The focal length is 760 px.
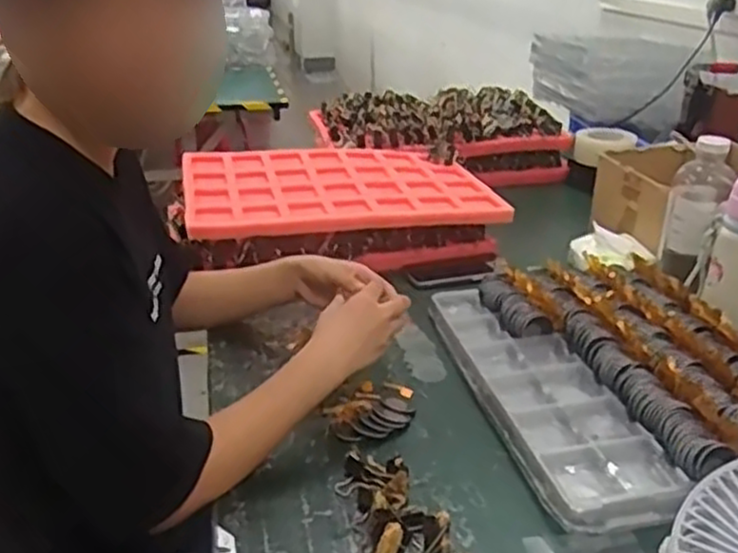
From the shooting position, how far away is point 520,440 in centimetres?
75.0

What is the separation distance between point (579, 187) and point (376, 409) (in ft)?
3.11

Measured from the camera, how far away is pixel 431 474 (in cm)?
74.1

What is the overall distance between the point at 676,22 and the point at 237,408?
183.7 centimetres

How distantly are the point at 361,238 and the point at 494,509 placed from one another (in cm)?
54.4

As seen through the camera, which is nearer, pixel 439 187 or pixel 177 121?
pixel 177 121

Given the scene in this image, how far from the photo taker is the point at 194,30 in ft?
2.33

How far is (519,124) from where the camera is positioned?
157.9 cm

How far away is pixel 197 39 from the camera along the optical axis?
0.72m

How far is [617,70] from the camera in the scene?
169.4 cm

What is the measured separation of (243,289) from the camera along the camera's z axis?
3.214ft

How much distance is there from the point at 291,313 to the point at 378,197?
0.908 ft

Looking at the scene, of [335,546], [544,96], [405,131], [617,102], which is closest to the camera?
[335,546]

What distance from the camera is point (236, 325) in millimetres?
1004

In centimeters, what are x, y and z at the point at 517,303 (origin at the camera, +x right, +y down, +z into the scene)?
(18.9, 3.4, 95.9)

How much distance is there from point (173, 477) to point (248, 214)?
21.23 inches

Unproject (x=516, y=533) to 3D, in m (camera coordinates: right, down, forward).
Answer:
(0.133, 0.231, 0.678)

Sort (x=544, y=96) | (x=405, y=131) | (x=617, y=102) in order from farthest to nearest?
(x=544, y=96)
(x=617, y=102)
(x=405, y=131)

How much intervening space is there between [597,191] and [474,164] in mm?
331

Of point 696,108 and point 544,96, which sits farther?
point 544,96

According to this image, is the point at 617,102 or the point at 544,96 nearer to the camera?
the point at 617,102

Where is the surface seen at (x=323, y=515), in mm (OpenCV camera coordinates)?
(-41, 218, 689)

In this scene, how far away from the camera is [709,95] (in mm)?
1320
